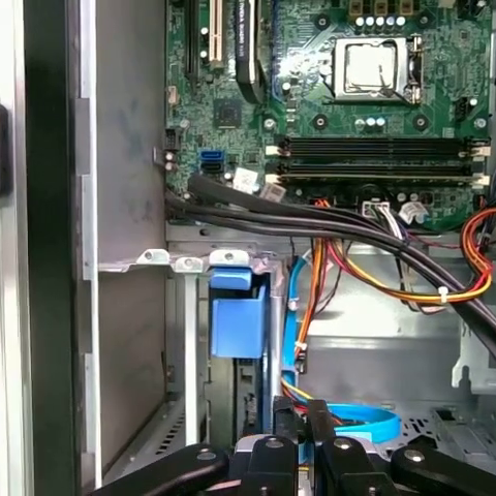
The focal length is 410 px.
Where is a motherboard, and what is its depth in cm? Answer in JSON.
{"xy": [350, 103], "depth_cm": 30.7}
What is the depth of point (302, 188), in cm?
31.0
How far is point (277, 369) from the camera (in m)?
0.191
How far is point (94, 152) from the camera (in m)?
0.171
